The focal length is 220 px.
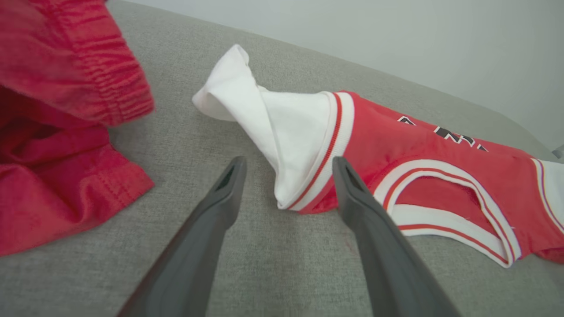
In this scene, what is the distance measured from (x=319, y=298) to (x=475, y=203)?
0.481 feet

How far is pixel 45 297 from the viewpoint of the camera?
0.251 ft

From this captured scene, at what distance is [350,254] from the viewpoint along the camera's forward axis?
0.122 m

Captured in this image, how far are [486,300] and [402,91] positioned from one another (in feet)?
0.734

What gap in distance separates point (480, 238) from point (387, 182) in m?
0.079

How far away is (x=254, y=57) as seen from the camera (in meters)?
0.217

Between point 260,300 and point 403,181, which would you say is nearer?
point 260,300

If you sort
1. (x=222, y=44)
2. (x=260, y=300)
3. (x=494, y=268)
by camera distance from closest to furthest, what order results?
(x=260, y=300), (x=494, y=268), (x=222, y=44)

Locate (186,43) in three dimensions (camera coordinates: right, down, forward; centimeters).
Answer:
(-8.7, -10.0, 19.7)

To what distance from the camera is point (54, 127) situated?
97mm

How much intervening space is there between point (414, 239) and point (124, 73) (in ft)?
0.601

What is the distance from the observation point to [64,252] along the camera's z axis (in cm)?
8.6

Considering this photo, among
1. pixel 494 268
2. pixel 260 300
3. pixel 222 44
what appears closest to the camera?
pixel 260 300

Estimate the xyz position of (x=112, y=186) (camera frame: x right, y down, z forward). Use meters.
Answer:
(-0.077, 0.016, 0.097)

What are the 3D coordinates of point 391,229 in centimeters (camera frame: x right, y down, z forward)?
(3.6, 2.6, 7.1)

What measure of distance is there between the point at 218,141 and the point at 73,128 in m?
0.071

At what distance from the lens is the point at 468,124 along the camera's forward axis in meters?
0.275

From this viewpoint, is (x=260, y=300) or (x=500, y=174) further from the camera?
(x=500, y=174)

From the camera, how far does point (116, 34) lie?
70mm

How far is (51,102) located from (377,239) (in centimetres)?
11.0

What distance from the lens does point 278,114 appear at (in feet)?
0.419

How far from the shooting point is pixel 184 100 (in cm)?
15.4

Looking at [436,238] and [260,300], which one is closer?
[260,300]
